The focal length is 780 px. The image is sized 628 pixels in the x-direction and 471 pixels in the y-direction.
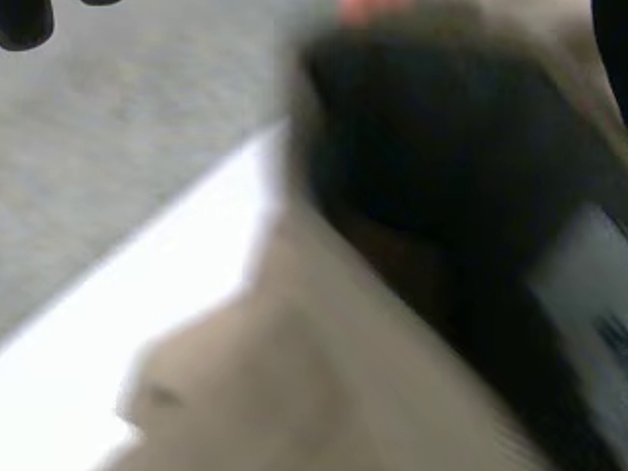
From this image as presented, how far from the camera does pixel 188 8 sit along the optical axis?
827 millimetres

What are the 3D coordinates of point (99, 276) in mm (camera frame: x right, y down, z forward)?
(-193, 37, 681)

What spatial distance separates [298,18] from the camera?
95.0 centimetres

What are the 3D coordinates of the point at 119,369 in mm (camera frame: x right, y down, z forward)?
(-119, 82, 461)

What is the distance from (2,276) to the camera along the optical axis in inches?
25.41

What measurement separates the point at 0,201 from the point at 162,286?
0.20 meters

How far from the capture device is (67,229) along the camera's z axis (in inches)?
27.41

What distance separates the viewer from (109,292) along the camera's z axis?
0.62 metres

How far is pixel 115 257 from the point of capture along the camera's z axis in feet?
2.33

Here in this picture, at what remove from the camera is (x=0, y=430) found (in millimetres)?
467

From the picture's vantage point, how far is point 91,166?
0.72m

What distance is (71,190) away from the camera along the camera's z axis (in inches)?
27.70

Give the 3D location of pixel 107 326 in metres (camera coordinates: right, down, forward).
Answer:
(-0.149, 0.066, 0.546)
